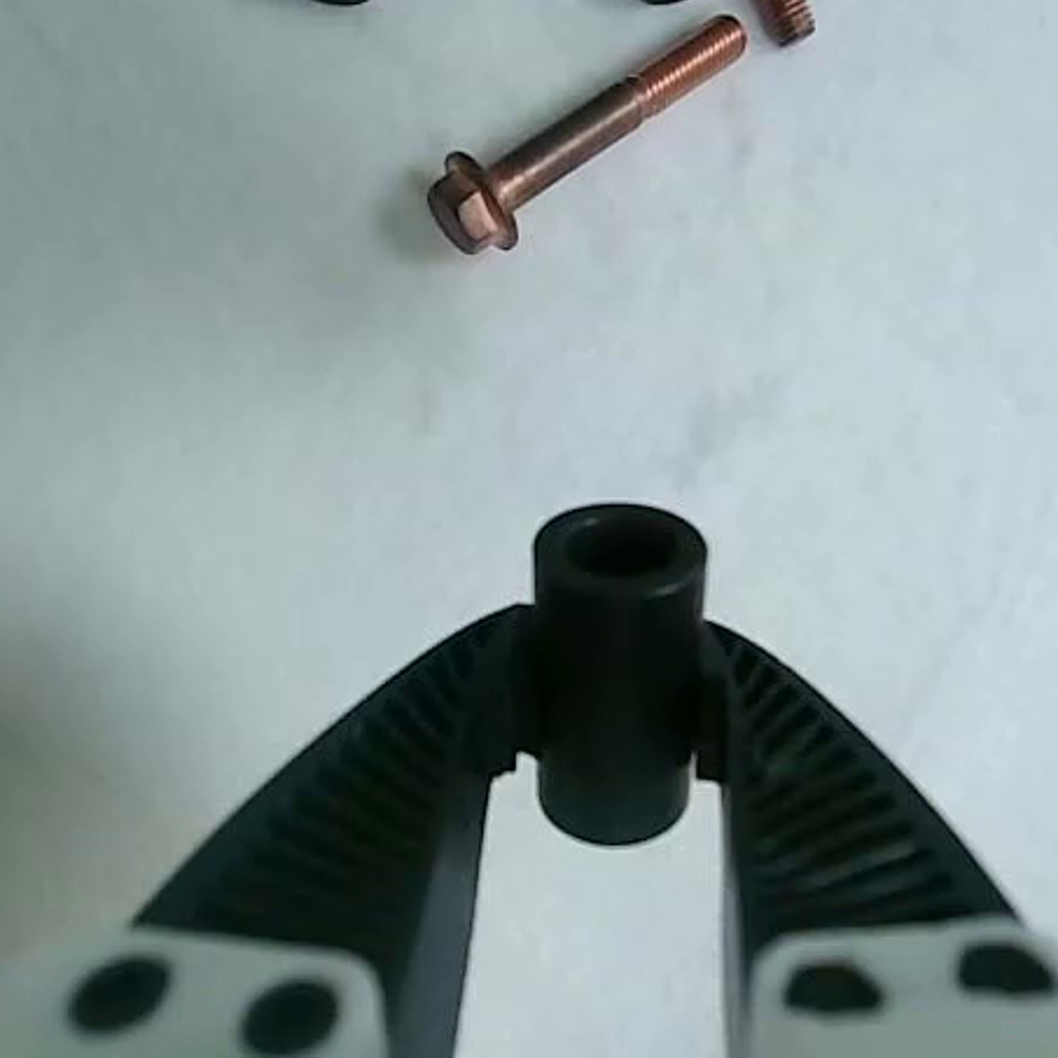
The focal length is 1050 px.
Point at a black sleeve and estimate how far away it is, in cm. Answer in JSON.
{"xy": [622, 601], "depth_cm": 12.0}
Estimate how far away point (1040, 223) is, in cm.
24.0
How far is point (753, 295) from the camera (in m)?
0.22
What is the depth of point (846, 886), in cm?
8.7
